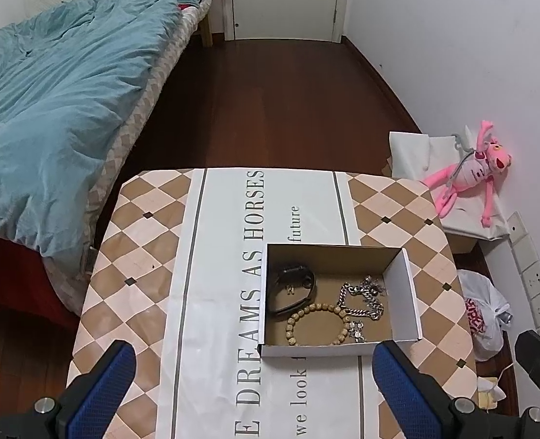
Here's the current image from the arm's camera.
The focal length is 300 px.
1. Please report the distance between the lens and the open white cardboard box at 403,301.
32.8 cm
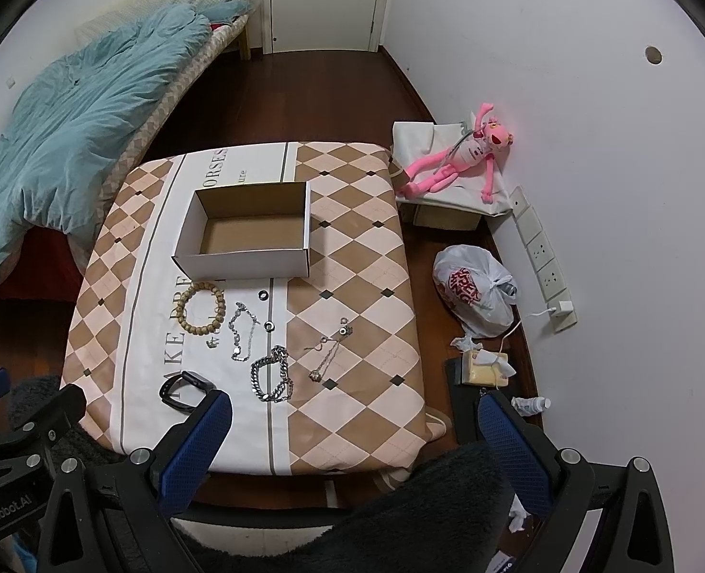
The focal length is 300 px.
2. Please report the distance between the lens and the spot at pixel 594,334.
51.2 cm
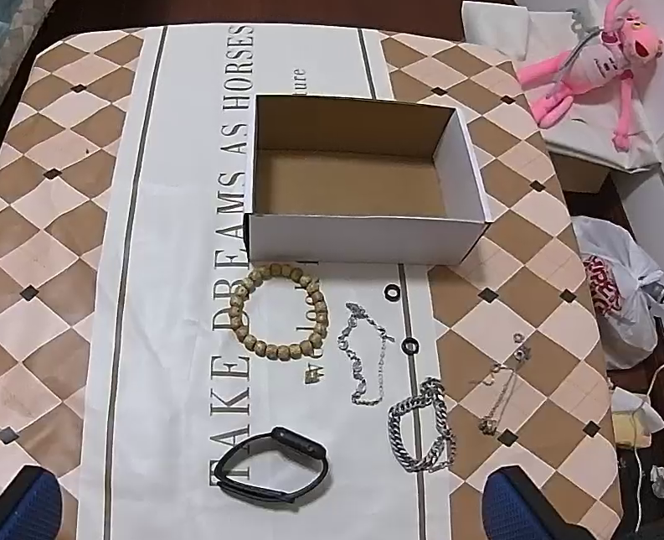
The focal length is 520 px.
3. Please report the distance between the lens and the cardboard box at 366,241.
38.8 cm
